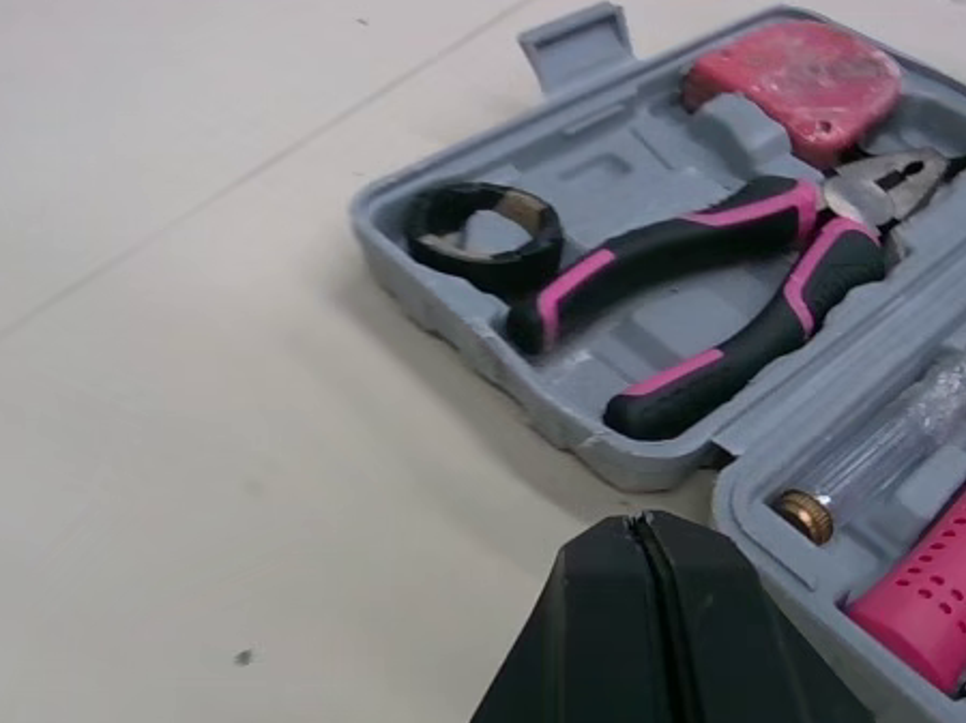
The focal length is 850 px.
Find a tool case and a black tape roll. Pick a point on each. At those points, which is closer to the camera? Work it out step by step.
Tool case: pixel (610, 149), depth ≈ 26.0 cm
Black tape roll: pixel (434, 222), depth ≈ 23.2 cm
Depths: 23.2 < 26.0
Answer: black tape roll
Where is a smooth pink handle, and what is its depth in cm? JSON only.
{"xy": [930, 610], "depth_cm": 16.1}
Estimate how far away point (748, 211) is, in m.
0.230
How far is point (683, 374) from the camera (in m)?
0.194
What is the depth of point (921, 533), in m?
0.183
